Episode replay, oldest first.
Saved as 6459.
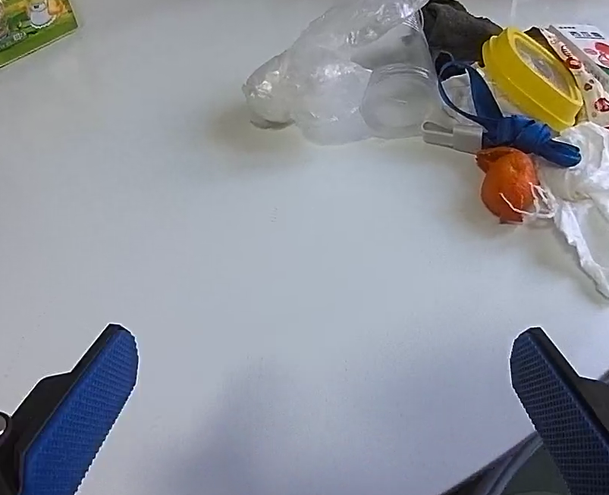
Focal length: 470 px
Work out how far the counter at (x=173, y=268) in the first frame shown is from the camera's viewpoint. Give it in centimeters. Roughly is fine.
22
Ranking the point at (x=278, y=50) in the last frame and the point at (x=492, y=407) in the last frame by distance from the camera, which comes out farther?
point at (x=278, y=50) in the last frame
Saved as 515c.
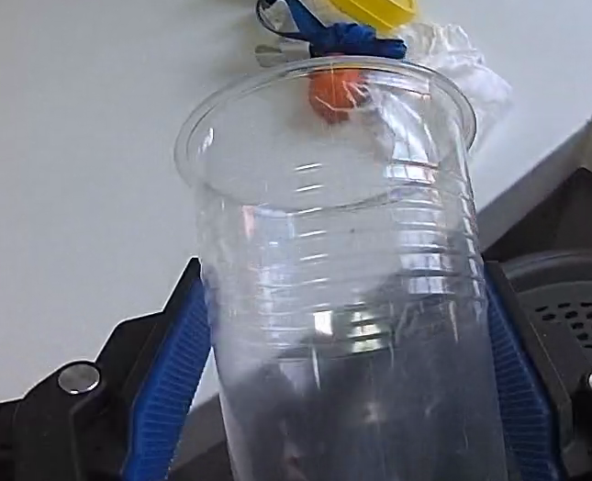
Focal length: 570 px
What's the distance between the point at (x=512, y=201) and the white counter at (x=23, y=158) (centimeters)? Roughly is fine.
27
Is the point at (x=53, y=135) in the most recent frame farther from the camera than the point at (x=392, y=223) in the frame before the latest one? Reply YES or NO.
YES.
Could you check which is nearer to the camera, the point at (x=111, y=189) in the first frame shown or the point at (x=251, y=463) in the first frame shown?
point at (x=251, y=463) in the first frame shown
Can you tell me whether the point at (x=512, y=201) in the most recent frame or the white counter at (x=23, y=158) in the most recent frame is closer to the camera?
point at (x=512, y=201) in the most recent frame
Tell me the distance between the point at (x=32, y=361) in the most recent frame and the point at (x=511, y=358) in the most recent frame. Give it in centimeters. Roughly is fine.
19
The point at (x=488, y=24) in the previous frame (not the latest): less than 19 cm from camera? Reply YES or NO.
NO.
